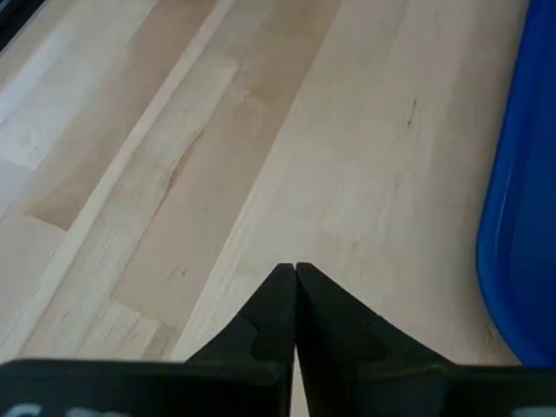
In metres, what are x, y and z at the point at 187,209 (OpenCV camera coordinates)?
(-0.054, 0.000, 0.243)

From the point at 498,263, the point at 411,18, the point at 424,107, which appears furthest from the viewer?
the point at 411,18

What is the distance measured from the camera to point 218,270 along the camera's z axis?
0.226m

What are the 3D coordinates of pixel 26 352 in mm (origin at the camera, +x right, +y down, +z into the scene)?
(-133, 76, 207)

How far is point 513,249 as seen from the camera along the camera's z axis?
22.4 centimetres

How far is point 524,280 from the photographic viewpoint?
217 mm

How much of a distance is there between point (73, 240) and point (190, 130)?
0.329 feet

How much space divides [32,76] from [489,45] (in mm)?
328

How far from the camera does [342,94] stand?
27.8cm

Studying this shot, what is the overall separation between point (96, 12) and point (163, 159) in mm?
162

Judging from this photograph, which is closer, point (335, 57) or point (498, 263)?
point (498, 263)

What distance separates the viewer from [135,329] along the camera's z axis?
212 mm

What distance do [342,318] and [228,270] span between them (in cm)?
15.7

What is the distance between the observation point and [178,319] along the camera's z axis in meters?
0.214

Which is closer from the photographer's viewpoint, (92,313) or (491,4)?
(92,313)

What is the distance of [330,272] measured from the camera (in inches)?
8.81

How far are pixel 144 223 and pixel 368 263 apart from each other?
0.428 ft

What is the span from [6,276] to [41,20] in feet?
0.716

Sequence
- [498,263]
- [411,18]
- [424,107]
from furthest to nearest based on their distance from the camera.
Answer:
[411,18]
[424,107]
[498,263]

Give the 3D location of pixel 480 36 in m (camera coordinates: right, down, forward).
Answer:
(0.141, -0.120, 0.295)

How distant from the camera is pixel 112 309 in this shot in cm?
21.7

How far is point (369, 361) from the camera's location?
59 mm

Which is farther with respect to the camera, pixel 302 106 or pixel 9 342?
pixel 302 106
